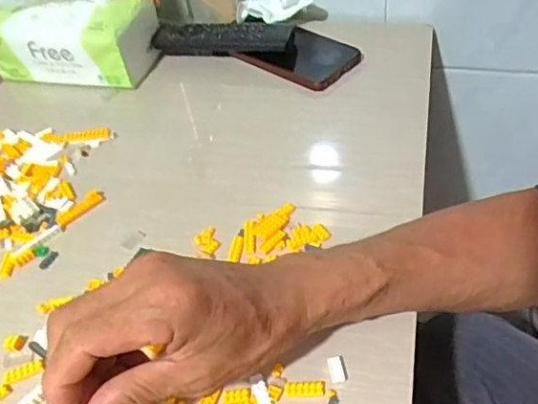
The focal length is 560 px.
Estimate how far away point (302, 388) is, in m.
0.349
